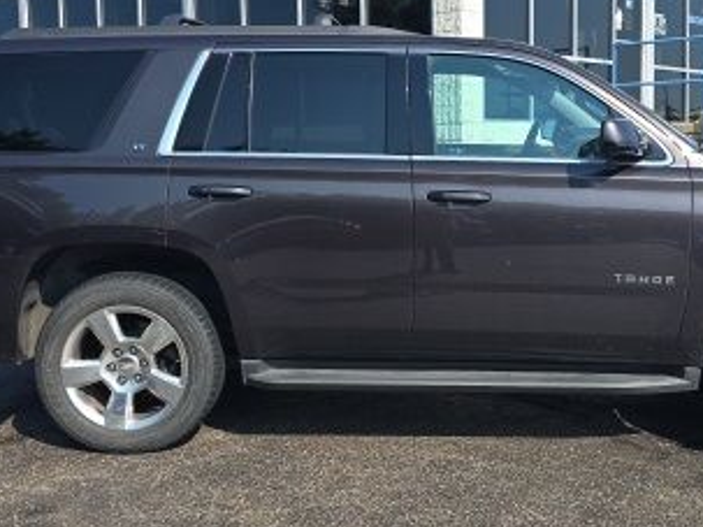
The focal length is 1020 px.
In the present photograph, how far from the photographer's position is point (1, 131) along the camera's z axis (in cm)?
478

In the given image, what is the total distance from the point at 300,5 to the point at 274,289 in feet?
33.3

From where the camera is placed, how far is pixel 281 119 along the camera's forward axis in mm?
4625

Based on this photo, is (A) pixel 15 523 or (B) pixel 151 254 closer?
(A) pixel 15 523

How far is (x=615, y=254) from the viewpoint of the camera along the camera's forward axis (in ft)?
14.1

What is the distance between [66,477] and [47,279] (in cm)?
96

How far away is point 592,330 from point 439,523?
111 cm

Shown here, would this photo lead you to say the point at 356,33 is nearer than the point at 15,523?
No

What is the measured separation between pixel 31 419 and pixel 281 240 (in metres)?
1.77

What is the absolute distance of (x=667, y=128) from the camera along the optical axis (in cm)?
442

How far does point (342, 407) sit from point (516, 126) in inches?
69.0

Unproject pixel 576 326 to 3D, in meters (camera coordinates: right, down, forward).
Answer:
(0.97, 0.27, 4.38)

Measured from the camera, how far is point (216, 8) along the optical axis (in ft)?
50.0

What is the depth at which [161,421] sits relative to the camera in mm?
4670

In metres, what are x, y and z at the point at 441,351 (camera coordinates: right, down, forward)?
(0.40, 0.38, 4.49)

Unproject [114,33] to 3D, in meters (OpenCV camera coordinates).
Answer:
(-1.13, -1.10, 4.88)

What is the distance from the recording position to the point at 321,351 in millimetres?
4582

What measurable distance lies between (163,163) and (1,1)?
1646 centimetres

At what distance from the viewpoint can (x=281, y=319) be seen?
4.54m

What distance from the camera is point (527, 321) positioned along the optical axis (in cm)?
439
